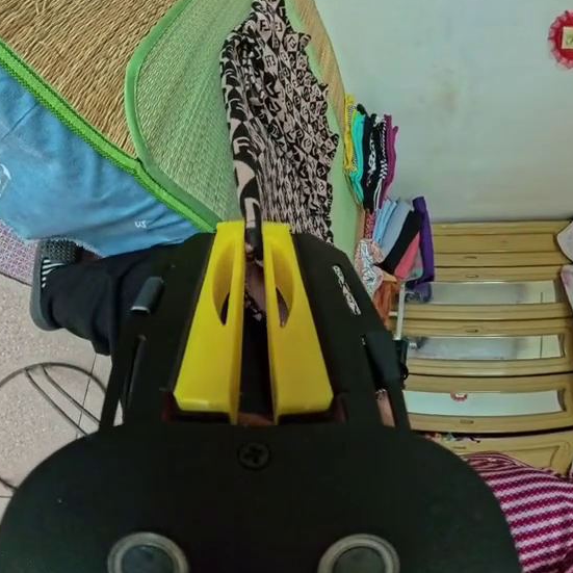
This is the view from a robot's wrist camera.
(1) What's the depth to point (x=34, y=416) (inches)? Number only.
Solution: 23
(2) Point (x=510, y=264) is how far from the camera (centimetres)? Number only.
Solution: 178
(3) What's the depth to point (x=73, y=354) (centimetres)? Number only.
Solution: 71
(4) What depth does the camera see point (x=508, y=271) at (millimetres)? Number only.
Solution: 1781
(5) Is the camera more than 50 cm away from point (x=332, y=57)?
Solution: Yes.
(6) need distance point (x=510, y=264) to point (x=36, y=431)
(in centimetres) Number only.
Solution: 266
